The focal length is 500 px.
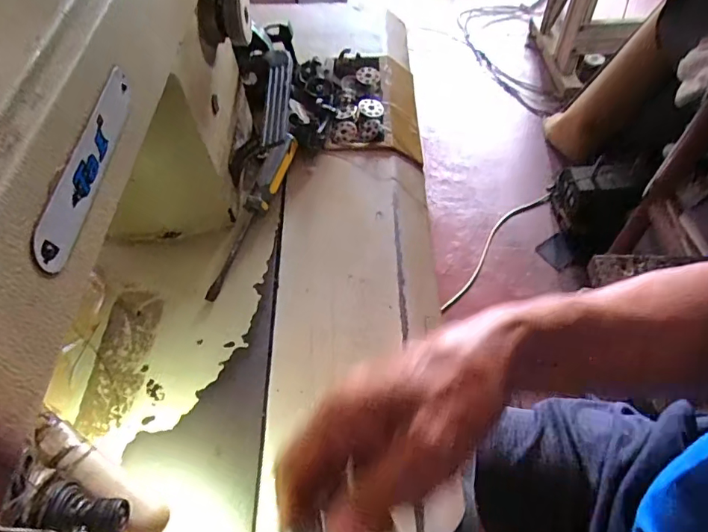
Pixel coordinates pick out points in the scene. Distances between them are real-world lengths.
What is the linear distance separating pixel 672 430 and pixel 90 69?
1.701 feet

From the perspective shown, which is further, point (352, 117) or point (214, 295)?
point (352, 117)

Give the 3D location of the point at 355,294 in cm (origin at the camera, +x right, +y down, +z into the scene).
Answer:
(0.1, 2.2, 38.1)

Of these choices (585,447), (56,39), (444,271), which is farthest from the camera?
(444,271)

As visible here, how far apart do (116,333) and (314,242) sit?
162 mm

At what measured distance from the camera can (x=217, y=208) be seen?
1.319 ft

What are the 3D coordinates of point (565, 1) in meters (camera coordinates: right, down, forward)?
(0.733, -0.914, 1.743)

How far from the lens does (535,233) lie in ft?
4.69

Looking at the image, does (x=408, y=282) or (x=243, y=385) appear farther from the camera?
(x=408, y=282)

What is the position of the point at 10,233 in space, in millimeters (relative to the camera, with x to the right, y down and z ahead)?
(-109, -10, 160)

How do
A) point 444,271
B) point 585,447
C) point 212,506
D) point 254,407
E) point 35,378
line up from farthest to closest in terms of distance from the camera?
point 444,271
point 585,447
point 254,407
point 212,506
point 35,378

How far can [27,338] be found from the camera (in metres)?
0.17

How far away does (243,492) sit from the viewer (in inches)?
11.78

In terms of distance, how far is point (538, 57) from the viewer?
1.78 metres

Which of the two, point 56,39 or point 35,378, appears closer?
point 35,378

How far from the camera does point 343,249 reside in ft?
1.32

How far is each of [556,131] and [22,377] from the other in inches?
63.90

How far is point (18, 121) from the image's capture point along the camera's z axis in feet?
0.56

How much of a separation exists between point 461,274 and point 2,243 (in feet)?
4.13

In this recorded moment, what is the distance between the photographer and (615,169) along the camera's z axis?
1.24 metres

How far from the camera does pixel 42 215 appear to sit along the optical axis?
17.5cm

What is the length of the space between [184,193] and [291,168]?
107 millimetres

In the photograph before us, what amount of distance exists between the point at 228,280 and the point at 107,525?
0.720 ft
